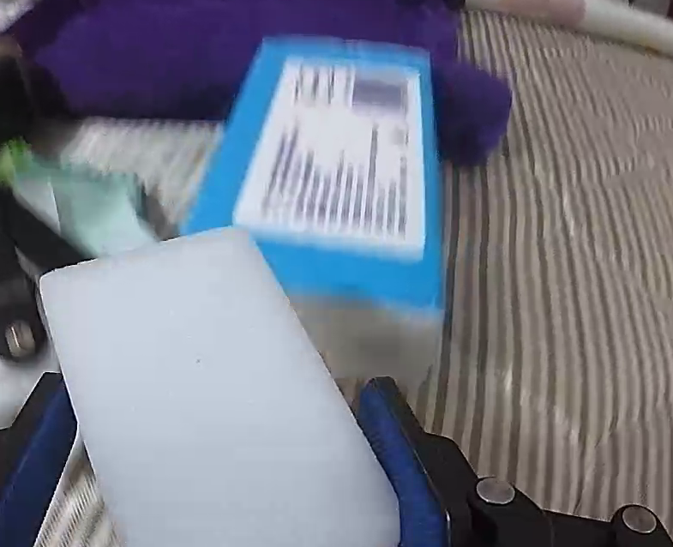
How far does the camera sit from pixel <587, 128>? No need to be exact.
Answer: 33 centimetres.
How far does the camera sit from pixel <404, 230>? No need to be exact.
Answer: 17 centimetres.
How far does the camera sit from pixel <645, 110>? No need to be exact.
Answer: 36 centimetres.
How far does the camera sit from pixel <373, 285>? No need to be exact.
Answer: 16 centimetres.
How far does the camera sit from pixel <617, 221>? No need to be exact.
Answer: 27 centimetres.
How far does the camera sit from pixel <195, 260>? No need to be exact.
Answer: 11 centimetres.
